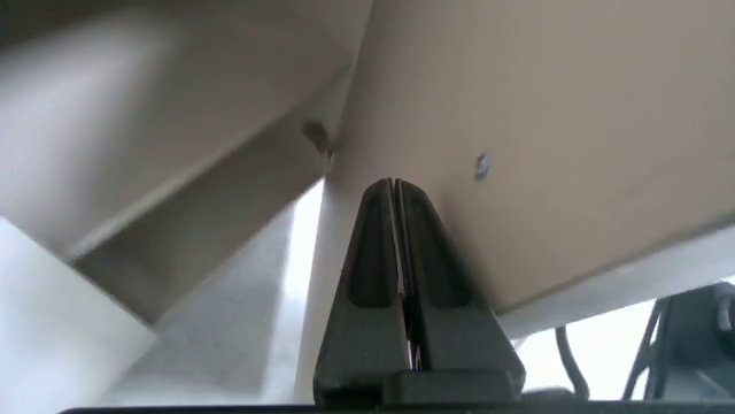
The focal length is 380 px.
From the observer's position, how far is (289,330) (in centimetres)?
72.8

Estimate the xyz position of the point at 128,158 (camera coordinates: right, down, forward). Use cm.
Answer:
(-22.3, -4.9, 35.0)

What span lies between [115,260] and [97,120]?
0.258 metres

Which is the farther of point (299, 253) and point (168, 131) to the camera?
point (299, 253)

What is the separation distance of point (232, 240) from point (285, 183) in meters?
0.143

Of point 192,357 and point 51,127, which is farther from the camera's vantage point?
point 192,357

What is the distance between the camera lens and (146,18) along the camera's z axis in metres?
0.418

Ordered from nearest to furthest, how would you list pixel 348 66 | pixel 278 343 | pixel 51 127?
1. pixel 51 127
2. pixel 348 66
3. pixel 278 343

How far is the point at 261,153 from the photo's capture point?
0.691m

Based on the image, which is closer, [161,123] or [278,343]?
[161,123]

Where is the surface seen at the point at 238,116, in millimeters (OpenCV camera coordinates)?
(-140, -102, 412)

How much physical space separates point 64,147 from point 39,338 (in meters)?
0.168

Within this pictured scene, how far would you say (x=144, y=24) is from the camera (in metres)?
0.416

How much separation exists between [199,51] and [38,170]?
207 mm

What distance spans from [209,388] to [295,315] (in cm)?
19.3

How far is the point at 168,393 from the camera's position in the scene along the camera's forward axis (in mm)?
607

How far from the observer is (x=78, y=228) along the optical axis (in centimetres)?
31.1

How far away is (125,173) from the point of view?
0.343 metres

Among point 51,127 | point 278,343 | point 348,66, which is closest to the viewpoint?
point 51,127

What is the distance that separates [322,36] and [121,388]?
62.4cm

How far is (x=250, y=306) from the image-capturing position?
2.356 ft

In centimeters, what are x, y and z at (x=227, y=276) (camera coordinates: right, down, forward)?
(-26.8, 13.0, 72.9)

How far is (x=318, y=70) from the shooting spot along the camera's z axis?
48.2 cm
